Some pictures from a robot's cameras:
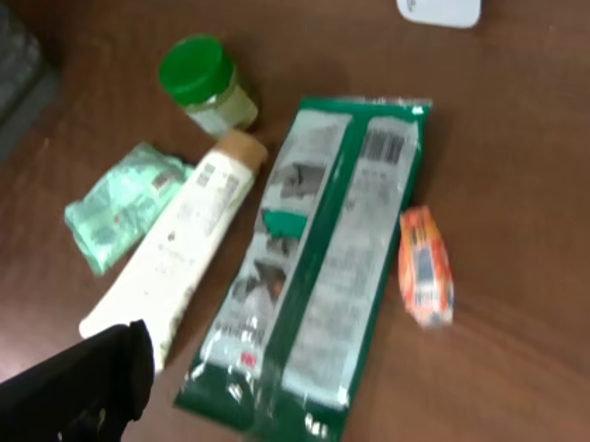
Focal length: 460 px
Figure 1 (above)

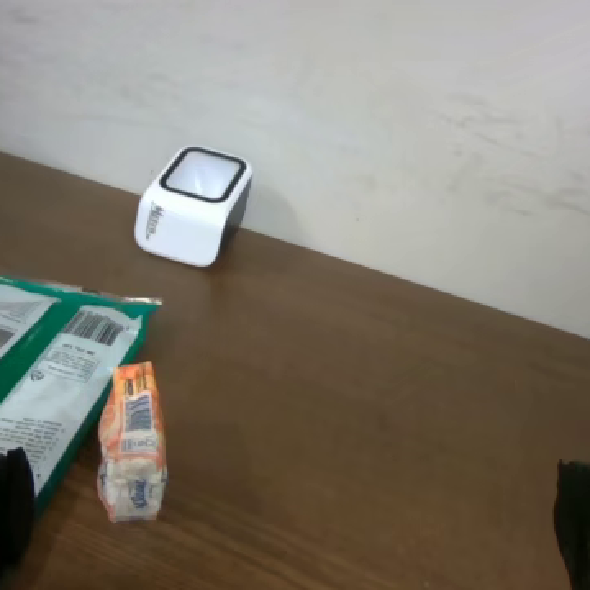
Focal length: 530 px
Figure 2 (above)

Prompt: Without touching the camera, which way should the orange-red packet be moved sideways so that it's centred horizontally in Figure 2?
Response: Right.

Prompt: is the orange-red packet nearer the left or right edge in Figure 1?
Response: Right.

